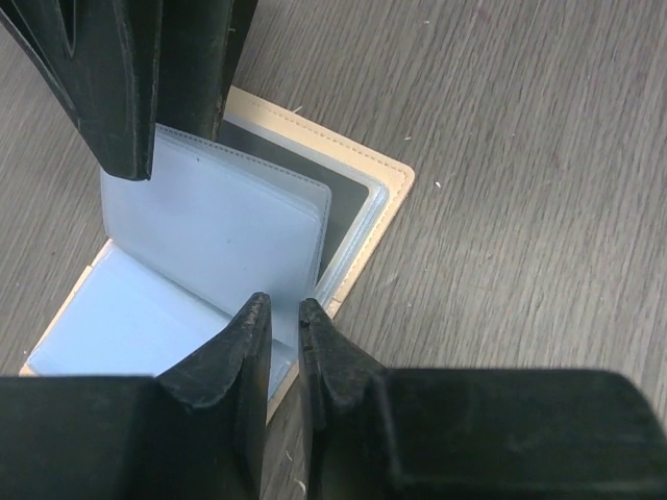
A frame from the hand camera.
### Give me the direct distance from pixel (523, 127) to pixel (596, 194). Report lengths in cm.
3.6

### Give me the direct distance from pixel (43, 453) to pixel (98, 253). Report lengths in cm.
18.5

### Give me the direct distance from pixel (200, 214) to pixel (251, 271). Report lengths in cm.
2.8

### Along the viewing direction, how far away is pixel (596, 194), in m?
0.170

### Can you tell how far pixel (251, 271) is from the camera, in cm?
16.4

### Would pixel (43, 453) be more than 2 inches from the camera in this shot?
No

